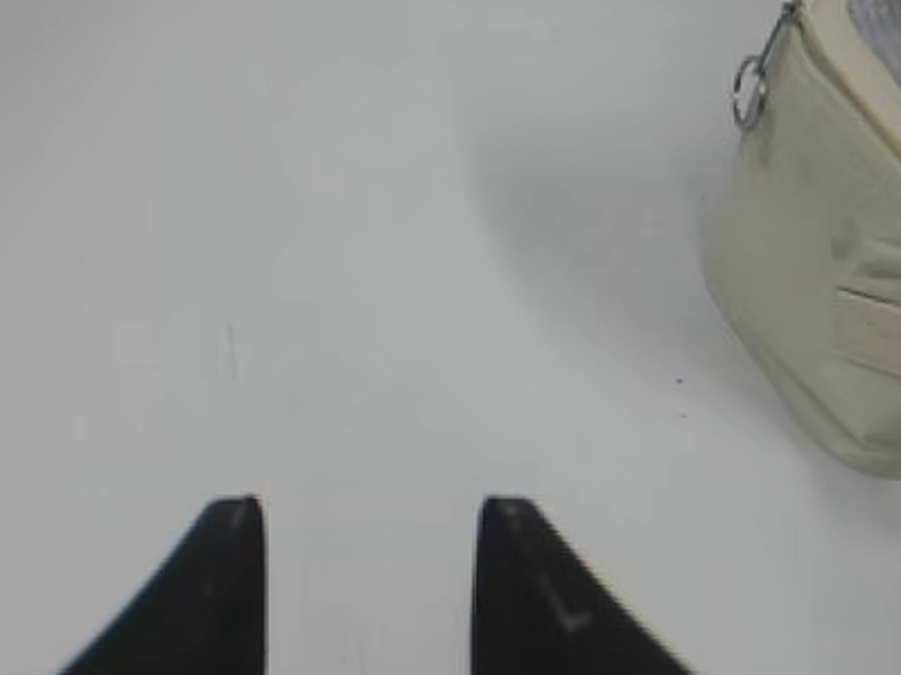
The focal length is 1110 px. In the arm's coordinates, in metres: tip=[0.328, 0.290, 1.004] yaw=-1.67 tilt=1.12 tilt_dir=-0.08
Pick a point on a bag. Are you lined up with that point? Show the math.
Bag: pixel (886, 265)
Where the gripper would land, going straight down: below the image
Error right in the image ~ 0.177 m
Error up in the image ~ 0.211 m
Image right, in the arm's axes = (cos(yaw), sin(yaw)) = (cos(-1.67), sin(-1.67)) = (-0.099, -0.995)
Image up, in the arm's axes = (-sin(yaw), cos(yaw)) = (0.995, -0.099)
Move = error right * image right + error up * image up = 0.177 * (-0.099, -0.995) + 0.211 * (0.995, -0.099) = (0.192, -0.197) m
Goal = tip + move = (0.328, 0.290) + (0.192, -0.197) = (0.520, 0.093) m
Distance to move = sqrt(0.192**2 + (-0.197)**2) = 0.275 m
Lined up (within 0.02 m)? 0.275 >= 0.02, so no
